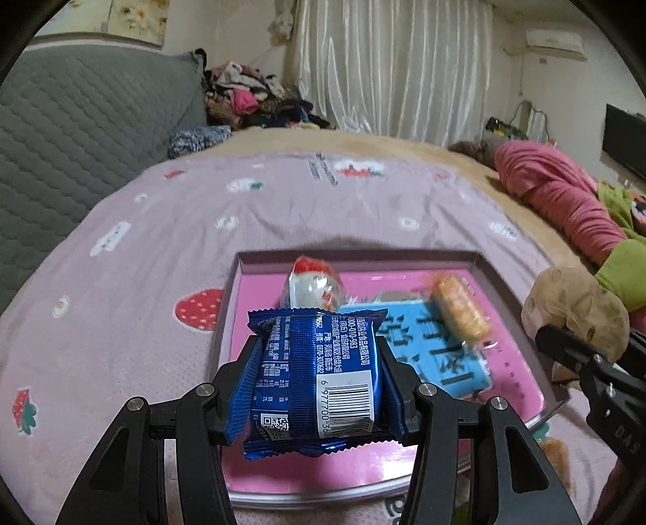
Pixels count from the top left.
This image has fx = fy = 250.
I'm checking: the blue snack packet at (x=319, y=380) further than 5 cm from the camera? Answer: Yes.
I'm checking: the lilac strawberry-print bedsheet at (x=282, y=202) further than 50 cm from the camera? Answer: No.
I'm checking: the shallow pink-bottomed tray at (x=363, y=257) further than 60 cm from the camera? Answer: No.
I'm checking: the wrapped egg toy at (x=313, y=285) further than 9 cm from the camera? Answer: Yes.
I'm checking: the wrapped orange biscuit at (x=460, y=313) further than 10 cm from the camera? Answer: Yes.
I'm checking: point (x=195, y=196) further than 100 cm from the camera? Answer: No.
